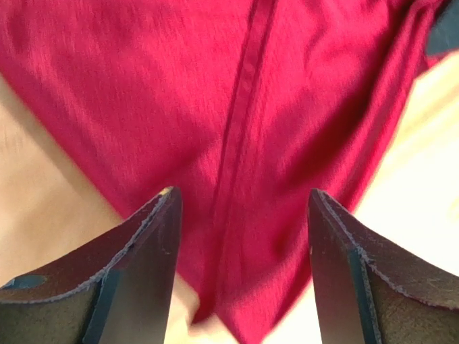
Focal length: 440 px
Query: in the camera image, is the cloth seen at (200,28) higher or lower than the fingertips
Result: higher
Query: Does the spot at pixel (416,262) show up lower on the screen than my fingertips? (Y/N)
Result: Y
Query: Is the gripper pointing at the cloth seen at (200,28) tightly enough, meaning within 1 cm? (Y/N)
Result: N
